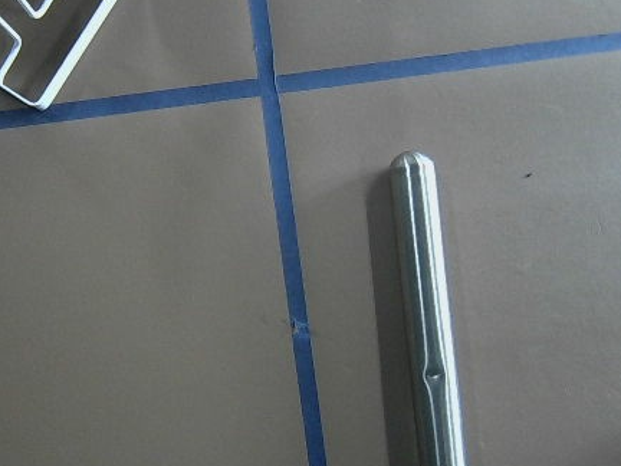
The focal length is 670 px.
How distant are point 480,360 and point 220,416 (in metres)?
0.147

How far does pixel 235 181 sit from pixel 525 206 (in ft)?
0.528

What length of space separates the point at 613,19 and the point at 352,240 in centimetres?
18.9

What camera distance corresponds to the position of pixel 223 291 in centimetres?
36.2

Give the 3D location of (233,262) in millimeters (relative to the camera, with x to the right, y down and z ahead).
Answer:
(-42, 16, 363)

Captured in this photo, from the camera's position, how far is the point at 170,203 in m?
0.359

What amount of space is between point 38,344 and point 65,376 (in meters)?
0.023

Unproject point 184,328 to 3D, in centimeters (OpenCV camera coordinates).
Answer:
(-6.9, 5.2, 36.0)

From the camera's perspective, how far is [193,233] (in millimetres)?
361

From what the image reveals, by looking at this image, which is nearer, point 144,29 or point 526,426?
point 144,29

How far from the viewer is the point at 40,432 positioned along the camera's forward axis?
0.350 m

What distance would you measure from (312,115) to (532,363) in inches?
7.22

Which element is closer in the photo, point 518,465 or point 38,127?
point 38,127

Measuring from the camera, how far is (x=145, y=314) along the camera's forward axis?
1.173 ft

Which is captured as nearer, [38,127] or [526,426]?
[38,127]

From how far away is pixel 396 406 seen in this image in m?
0.373

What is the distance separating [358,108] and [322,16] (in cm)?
5.4

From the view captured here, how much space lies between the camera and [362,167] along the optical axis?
0.371 metres

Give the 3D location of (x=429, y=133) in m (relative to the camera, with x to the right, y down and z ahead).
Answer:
(0.065, -0.055, 0.376)

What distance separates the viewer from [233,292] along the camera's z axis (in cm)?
36.3

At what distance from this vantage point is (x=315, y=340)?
368 millimetres
